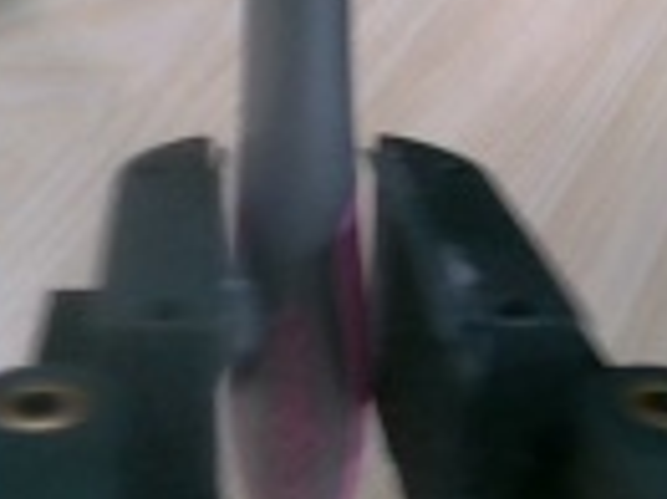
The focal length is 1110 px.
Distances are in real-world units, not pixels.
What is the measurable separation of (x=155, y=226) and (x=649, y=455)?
0.132 ft

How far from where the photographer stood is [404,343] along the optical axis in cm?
8.9

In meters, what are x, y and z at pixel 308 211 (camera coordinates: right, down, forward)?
(-0.002, -0.003, 0.089)

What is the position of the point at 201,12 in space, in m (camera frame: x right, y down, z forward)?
(-0.034, -0.060, 0.275)

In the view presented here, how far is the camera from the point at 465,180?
0.10 m

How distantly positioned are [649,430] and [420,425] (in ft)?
0.07

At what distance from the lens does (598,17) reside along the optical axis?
14.03 inches

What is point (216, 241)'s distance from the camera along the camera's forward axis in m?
0.09

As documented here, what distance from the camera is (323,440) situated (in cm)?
9.4

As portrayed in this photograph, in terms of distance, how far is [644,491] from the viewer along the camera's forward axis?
0.07 metres

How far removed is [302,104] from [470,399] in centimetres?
2.6

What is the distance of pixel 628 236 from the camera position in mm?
299

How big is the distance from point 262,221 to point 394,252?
11mm

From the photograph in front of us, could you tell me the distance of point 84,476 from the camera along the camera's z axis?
0.06 m

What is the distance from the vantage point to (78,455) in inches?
2.55

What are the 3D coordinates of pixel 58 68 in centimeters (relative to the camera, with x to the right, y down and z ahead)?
(-6.3, -4.1, 24.3)
